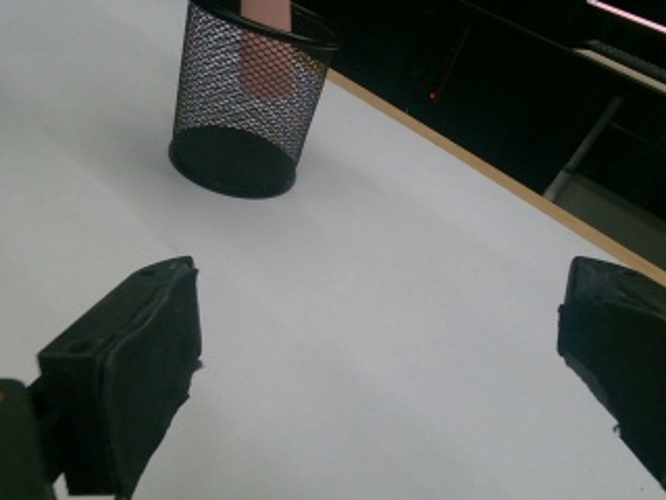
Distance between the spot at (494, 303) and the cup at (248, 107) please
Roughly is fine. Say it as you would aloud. Eighteen centimetres
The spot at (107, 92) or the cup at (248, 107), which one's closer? The cup at (248, 107)
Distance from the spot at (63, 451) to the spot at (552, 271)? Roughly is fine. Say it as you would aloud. Thirty-three centimetres
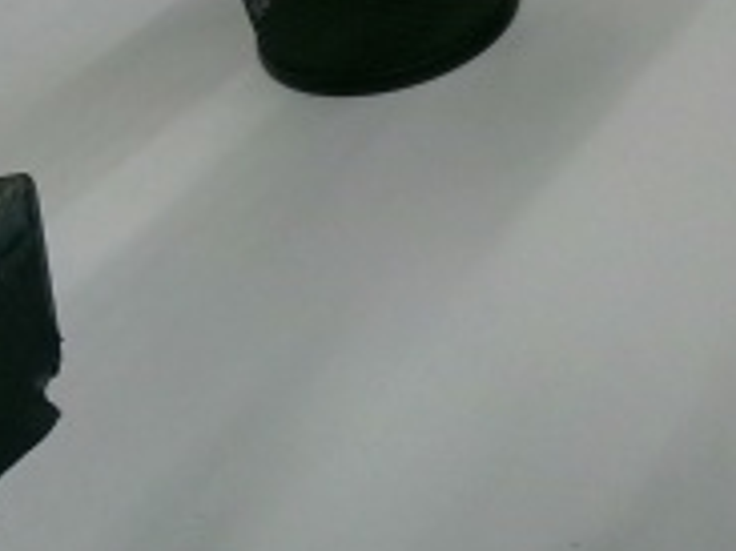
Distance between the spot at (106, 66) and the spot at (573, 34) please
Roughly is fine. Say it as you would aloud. Sixteen centimetres
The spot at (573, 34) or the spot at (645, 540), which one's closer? The spot at (645, 540)
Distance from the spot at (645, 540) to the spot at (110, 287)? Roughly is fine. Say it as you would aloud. Fourteen centimetres
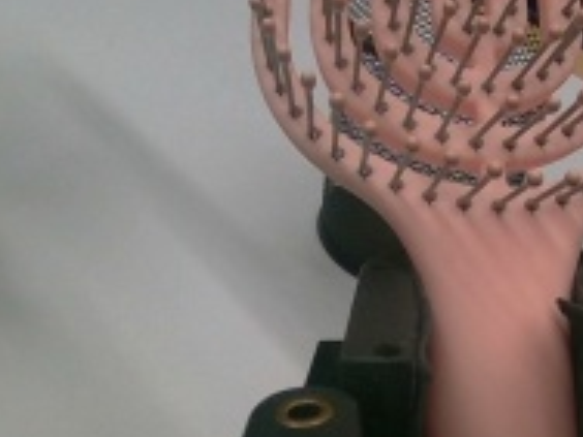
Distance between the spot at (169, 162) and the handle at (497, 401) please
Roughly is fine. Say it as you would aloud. Twenty-seven centimetres
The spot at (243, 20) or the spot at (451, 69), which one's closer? The spot at (451, 69)
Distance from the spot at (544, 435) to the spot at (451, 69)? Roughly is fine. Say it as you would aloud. Five centimetres
